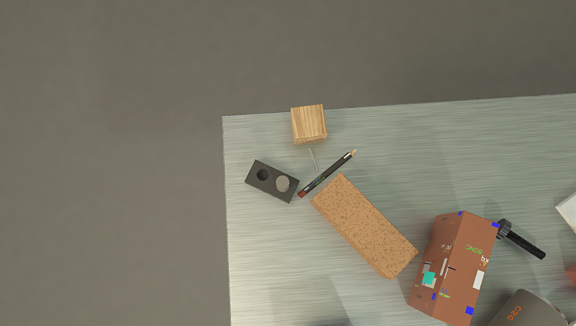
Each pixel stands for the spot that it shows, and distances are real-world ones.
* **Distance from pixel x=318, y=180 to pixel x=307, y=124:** 83 mm
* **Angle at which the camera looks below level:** 79°
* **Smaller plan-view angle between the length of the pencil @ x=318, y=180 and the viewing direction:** 50°
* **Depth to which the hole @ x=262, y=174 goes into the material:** 11 mm
